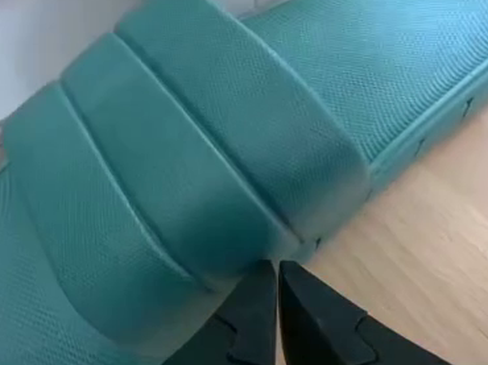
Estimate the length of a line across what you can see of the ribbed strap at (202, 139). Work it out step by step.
Real size: about 7.8 cm
Opposite edges: (50, 259), (290, 72)
Size in pixels = sqrt((290 - 50)^2 + (259 - 72)^2) = 304 px
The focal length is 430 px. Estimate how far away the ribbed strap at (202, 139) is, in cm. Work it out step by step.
Distance = focal length * real size / size in pixels = 430 * 7.8 / 304 = 11.0 cm
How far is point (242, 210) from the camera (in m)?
0.101
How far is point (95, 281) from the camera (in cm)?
10.6
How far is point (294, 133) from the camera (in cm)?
10.2
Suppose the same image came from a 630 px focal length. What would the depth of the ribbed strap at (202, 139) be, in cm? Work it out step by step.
Distance = focal length * real size / size in pixels = 630 * 7.8 / 304 = 16.2 cm
